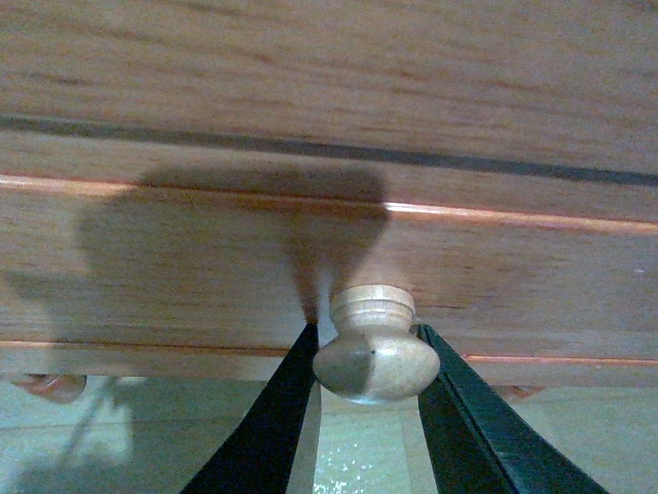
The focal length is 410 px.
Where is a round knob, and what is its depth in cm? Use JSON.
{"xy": [377, 360], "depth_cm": 7.0}
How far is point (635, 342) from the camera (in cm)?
11.4
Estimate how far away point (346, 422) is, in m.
0.386
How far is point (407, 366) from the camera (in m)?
0.071
